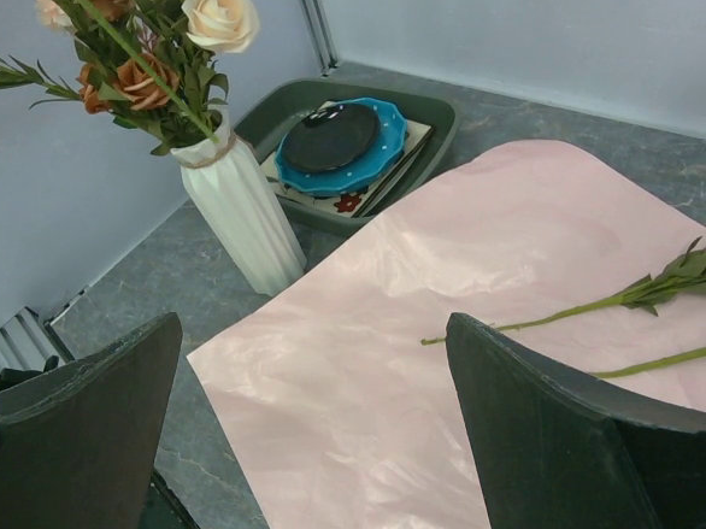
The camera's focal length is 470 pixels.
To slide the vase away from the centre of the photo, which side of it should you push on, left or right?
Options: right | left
right
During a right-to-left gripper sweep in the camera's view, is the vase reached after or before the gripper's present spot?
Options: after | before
after
